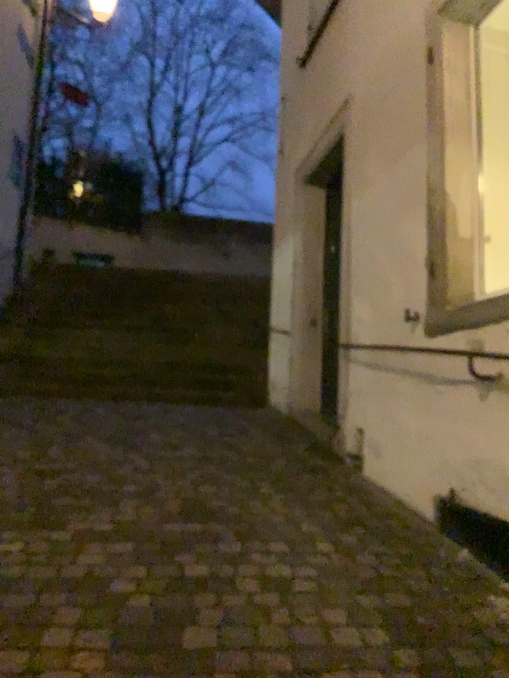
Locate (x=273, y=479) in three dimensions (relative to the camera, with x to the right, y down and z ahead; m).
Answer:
(0.11, 0.80, 3.09)

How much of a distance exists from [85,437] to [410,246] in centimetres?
240

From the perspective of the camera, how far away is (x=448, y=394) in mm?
2512

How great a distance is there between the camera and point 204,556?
6.74ft

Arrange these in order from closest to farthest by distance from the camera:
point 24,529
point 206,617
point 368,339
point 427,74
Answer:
point 206,617 < point 24,529 < point 427,74 < point 368,339

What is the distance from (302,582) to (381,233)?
210 cm

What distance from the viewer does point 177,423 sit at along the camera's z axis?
171 inches

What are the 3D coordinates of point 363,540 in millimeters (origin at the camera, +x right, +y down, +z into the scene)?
(442, 841, 2309)

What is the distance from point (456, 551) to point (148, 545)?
3.94ft

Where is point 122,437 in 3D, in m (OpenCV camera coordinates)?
(-0.88, 0.71, 3.86)

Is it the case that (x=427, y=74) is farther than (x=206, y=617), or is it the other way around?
(x=427, y=74)

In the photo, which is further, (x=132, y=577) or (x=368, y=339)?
(x=368, y=339)

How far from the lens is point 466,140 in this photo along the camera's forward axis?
9.43 feet

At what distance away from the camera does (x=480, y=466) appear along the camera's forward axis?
2.26 metres

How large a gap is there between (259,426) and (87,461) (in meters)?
1.55

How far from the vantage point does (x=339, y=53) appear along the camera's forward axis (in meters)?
4.25

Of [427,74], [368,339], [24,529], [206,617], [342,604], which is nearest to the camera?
[206,617]

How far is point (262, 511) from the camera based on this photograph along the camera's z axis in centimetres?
257

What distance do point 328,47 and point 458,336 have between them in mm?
3068

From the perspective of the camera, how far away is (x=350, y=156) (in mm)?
3854

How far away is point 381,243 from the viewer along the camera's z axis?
3330 mm

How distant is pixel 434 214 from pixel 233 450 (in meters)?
1.87

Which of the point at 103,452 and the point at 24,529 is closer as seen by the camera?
the point at 24,529
